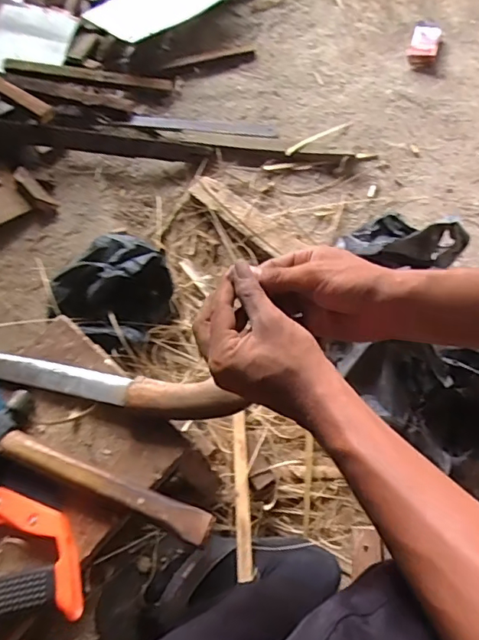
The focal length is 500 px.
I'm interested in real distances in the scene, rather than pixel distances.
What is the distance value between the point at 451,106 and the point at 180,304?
705mm

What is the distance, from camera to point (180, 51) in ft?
3.888

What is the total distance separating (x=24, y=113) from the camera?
94.4cm

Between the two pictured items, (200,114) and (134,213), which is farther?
(200,114)

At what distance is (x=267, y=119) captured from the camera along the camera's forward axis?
1.027 meters

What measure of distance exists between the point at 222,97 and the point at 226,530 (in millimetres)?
870

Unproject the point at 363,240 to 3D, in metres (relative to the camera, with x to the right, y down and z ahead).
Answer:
(0.210, -0.134, 0.827)

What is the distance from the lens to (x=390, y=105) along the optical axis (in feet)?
3.342

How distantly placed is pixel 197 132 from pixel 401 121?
423 millimetres

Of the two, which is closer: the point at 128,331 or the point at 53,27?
the point at 128,331

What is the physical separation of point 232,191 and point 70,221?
1.005 feet

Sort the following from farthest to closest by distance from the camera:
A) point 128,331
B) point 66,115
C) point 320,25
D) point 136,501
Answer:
point 320,25
point 66,115
point 128,331
point 136,501

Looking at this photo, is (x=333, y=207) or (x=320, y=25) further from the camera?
(x=320, y=25)

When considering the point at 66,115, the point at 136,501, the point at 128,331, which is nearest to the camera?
the point at 136,501

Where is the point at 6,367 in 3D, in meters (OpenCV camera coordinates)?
(-0.258, 0.051, 0.562)

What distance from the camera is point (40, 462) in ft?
1.607

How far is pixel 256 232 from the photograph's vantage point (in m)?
0.855

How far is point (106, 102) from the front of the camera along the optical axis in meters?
1.016

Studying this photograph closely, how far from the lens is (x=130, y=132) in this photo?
39.96 inches

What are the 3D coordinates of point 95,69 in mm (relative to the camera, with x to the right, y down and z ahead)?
(-315, -547, 1059)

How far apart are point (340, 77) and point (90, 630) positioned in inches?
42.60

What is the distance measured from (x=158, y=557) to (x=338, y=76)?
3.247ft

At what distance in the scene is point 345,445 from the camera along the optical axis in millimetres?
318
